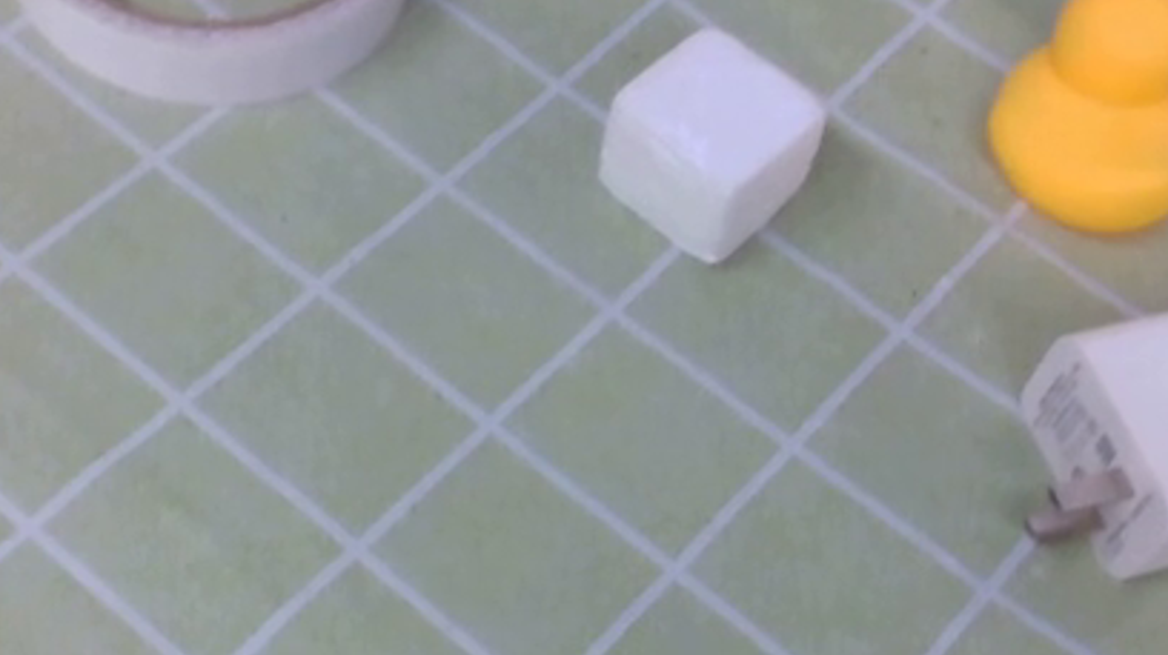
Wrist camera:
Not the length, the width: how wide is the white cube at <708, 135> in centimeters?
Around 4.4 centimetres across.
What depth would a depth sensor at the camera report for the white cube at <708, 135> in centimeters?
Around 37.0 centimetres.
